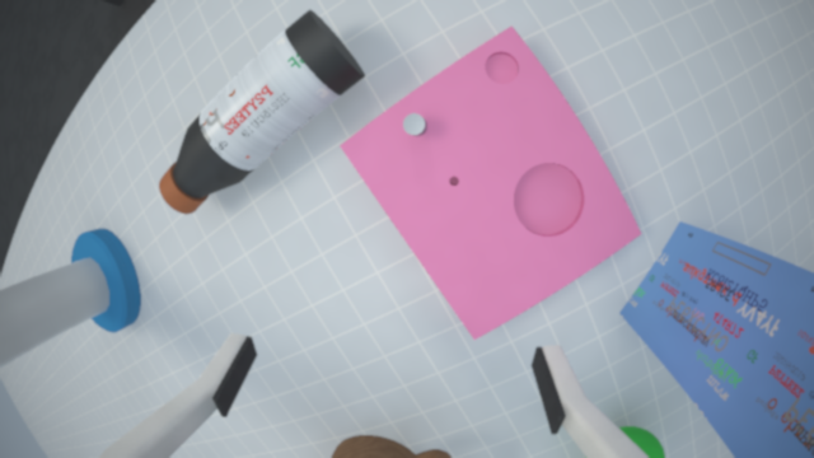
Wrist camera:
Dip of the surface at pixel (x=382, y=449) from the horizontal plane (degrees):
89
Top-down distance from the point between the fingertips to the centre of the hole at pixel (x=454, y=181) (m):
0.064
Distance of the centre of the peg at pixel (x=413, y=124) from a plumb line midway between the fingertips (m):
0.086
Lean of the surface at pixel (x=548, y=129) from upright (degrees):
90
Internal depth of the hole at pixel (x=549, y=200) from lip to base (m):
0.005
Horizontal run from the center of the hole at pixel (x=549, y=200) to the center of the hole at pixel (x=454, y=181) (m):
0.045
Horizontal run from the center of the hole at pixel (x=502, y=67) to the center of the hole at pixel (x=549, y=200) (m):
0.065
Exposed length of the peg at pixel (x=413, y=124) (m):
0.011
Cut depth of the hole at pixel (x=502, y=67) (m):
0.003
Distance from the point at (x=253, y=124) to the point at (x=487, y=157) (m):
0.109
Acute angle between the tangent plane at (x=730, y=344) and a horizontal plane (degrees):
90
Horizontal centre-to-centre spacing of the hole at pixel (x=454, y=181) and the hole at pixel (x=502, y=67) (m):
0.058
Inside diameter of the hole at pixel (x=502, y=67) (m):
0.016
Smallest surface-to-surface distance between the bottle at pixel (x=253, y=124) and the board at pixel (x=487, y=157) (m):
0.020
